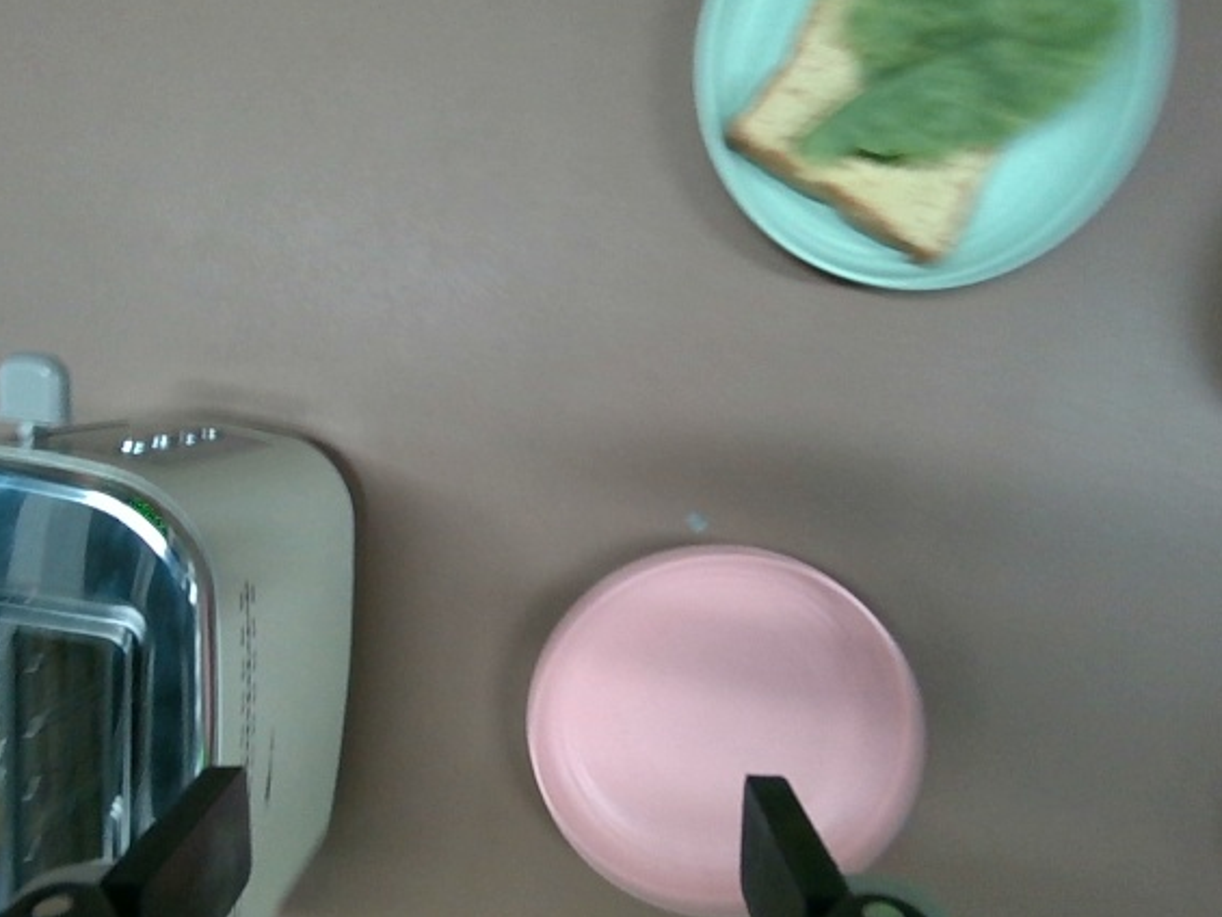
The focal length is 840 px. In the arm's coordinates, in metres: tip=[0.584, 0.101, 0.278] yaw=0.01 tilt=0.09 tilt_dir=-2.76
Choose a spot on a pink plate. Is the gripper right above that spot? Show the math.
Pink plate: pixel (727, 721)
Spot straight below the gripper: (576, 554)
Offset right in the image ≈ 0.080 m
Offset up in the image ≈ -0.092 m
Image right, in the arm's axes = (cos(yaw), sin(yaw)) = (cos(0.01), sin(0.01)) = (1.000, 0.010)
Image up, in the arm's axes = (-sin(yaw), cos(yaw)) = (-0.010, 1.000)
Move = offset right × image right + offset up × image up = 0.080 × (1.000, 0.010) + (-0.092) × (-0.010, 1.000) = (0.081, -0.091) m
New position = tip + move = (0.584, 0.101) + (0.081, -0.091) = (0.665, 0.010) m
Distance to move = √(0.081² + (-0.091)²) = 0.122 m
Lined up (within 0.02 m)? 0.122 ≥ 0.02, so no
